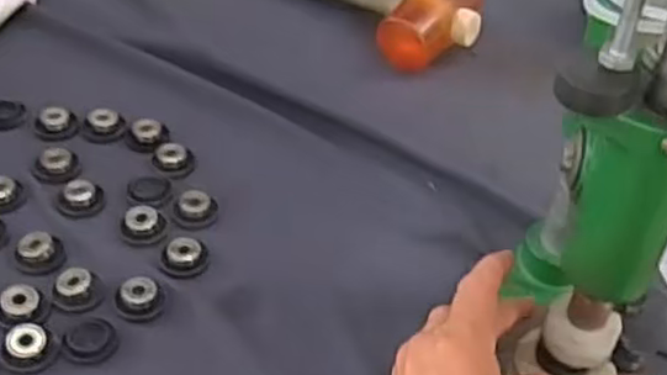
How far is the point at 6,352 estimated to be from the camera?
50.2 cm

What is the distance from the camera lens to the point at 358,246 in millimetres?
584

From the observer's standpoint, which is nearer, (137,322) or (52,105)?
(137,322)

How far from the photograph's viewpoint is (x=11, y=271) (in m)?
0.56

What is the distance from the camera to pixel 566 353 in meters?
0.42

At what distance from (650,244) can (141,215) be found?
353 millimetres

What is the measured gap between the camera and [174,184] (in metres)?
0.62

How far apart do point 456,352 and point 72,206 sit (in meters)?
0.33

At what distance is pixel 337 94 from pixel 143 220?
8.09 inches

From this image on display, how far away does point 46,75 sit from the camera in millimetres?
714

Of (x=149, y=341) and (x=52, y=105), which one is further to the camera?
(x=52, y=105)

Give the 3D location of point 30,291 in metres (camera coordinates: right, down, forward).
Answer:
(-0.190, 0.067, 0.535)

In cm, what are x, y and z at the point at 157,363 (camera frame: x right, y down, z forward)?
(-10.7, 10.7, 50.7)

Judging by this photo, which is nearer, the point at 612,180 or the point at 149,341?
the point at 612,180

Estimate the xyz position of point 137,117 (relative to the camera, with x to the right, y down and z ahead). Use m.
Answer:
(-0.151, -0.052, 0.671)

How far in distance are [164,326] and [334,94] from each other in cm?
26.8

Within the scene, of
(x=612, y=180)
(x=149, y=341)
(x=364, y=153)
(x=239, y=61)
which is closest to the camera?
(x=612, y=180)

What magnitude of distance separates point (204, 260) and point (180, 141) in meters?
0.13

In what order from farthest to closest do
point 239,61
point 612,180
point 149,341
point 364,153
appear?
point 239,61, point 364,153, point 149,341, point 612,180

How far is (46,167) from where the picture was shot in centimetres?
63.2

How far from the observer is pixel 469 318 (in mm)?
396

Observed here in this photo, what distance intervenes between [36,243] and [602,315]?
36.4 cm

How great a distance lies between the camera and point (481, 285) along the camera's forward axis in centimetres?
41.8
